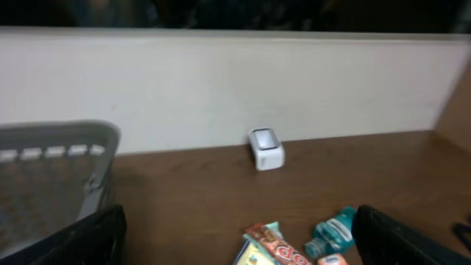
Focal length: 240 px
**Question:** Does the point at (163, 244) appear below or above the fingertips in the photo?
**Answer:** Below.

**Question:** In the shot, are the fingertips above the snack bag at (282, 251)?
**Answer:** Yes.

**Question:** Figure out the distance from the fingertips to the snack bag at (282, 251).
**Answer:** Approx. 43.9 cm.

